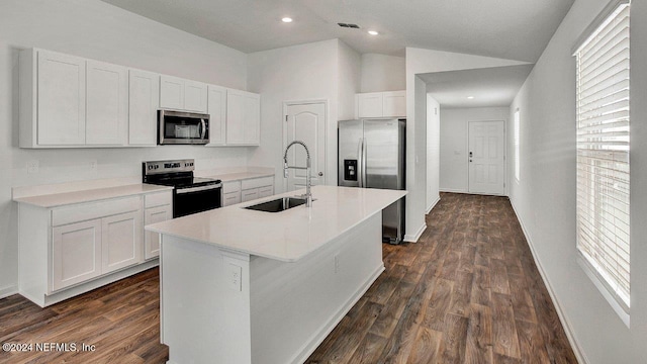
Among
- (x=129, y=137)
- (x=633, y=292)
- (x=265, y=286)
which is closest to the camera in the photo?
(x=633, y=292)

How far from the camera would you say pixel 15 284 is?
10.4ft

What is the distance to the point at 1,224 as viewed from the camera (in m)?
3.09

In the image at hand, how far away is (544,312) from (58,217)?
13.3ft

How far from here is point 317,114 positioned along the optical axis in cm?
518

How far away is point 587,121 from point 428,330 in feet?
5.69

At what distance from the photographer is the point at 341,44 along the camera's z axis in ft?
16.7

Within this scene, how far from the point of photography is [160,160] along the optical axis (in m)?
4.33

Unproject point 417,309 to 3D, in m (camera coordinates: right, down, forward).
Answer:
(0.77, 1.05, 2.85)

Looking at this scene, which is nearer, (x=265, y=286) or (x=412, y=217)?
(x=265, y=286)

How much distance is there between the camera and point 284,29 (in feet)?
15.1

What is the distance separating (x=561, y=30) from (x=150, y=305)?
4.02 metres

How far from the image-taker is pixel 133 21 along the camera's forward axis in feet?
13.1

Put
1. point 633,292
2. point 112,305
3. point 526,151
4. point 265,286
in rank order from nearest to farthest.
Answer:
point 633,292, point 265,286, point 112,305, point 526,151

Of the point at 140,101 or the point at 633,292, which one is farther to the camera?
the point at 140,101

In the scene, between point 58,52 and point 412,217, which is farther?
point 412,217

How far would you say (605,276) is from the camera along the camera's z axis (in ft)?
5.86

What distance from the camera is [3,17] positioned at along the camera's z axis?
9.85 feet

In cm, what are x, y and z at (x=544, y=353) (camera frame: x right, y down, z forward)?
(144, 112, 226)

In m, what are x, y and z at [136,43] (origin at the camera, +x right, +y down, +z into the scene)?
(-2.18, -1.61, 4.05)

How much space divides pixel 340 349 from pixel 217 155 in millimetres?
3731

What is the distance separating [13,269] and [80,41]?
7.47 ft

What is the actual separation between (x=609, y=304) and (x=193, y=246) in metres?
2.16
